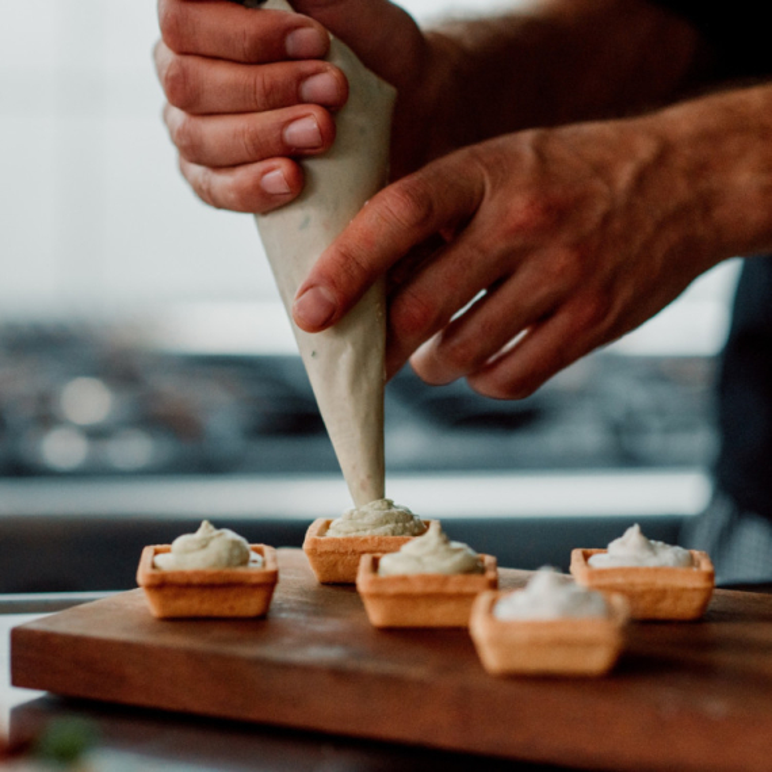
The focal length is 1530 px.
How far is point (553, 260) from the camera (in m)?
0.604
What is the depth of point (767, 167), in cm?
63.8
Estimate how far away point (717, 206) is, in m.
0.632
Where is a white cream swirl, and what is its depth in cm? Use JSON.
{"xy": [550, 599], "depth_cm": 49.0}
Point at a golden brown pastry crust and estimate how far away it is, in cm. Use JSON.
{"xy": [547, 641], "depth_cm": 48.1}
